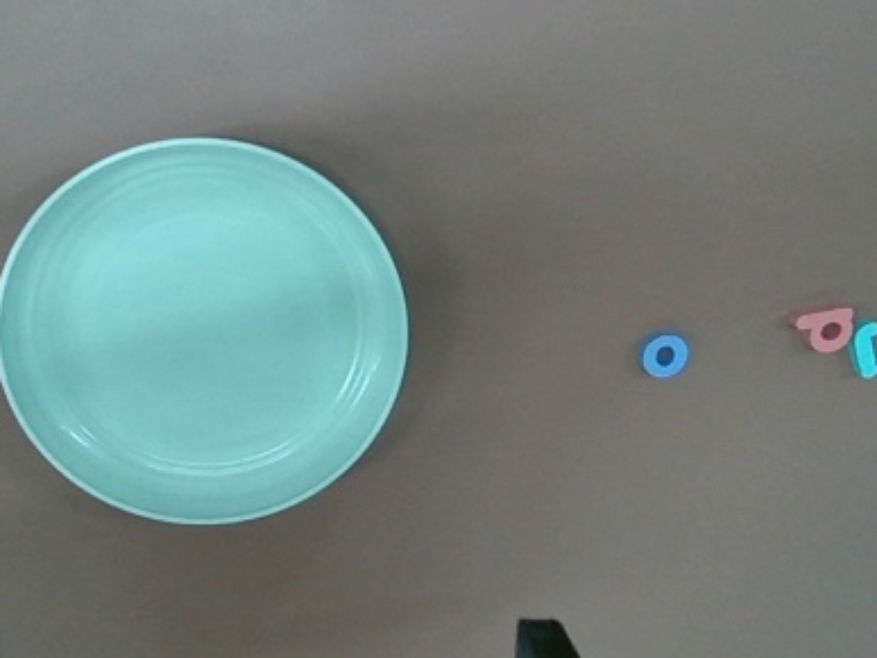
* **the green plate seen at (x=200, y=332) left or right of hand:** left
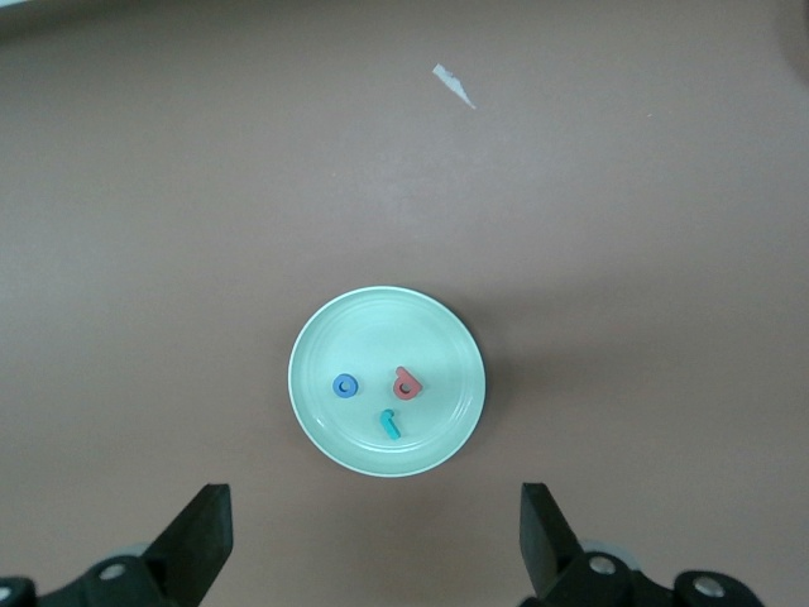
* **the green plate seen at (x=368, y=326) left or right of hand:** left
